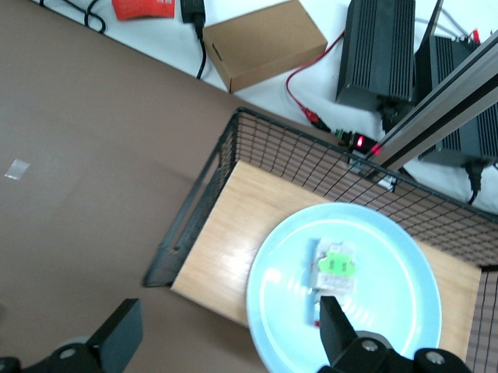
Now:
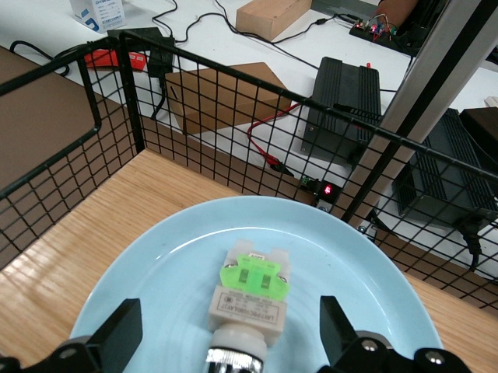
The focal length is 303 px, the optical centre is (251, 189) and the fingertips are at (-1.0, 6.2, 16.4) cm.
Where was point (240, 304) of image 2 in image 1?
[332, 281]
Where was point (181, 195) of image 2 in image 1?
[273, 198]
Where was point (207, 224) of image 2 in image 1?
[297, 222]
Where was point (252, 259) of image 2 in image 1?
[335, 253]
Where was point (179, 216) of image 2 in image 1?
[283, 223]
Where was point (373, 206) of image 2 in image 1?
[401, 167]
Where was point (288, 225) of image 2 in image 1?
[348, 217]
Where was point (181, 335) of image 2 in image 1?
[298, 290]
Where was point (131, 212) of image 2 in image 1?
[245, 215]
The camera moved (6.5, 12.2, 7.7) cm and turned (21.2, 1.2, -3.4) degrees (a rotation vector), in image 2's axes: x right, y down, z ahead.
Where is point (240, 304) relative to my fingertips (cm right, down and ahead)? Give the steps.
In image 1: (332, 281)
Lens distortion: small
With the camera's turn undone = (332, 281) rotated by (-21.2, -1.2, 3.4) degrees = (331, 431)
Parallax in y = 431 − 304 = 127 px
Pixels from centre = 431 − 189 = 242 px
Depth = (focal length × move down − pixels from centre × move ahead) ÷ parallax = (303 × 12.2 − 242 × 7.7) ÷ 127 = (3696.6 − 1863.4) ÷ 127 = 1833.2 ÷ 127 = 14.4 cm
Right of the camera = (x − centre x) × depth ÷ focal length = (240 − 251) × 14.4 ÷ 303 = -0.5 cm
Down from the camera = (y − centre y) × depth ÷ focal length = (304 − 189) × 14.4 ÷ 303 = 5.5 cm
From the fingertips = (right, down, depth) − fingertips = (-0.5, 5.5, 14.4) − (-1.0, 6.2, 16.4) = (0.5, -0.7, -2.0) cm
Would closing now pinch that exact spot? yes
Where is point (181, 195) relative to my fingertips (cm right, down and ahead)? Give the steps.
In image 1: (273, 198)
Lens distortion: small
With the camera's turn undone = (273, 198) rotated by (-21.2, -1.2, 3.4) degrees = (264, 318)
Parallax in y = 318 − 195 = 123 px
Pixels from centre = 318 − 189 = 129 px
Depth = (focal length × move down − pixels from centre × move ahead) ÷ parallax = (303 × 12.2 − 129 × 7.7) ÷ 123 = (3696.6 − 993.3) ÷ 123 = 2703.3 ÷ 123 = 22.0 cm
Right of the camera = (x − centre x) × depth ÷ focal length = (181 − 251) × 22.0 ÷ 303 = -5.1 cm
Down from the camera = (y − centre y) × depth ÷ focal length = (195 − 189) × 22.0 ÷ 303 = 0.4 cm
From the fingertips = (right, down, depth) − fingertips = (-5.1, 0.4, 22.0) − (-1.0, 6.2, 16.4) = (-4.1, -5.8, 5.6) cm
Would closing now pinch that exact spot? no
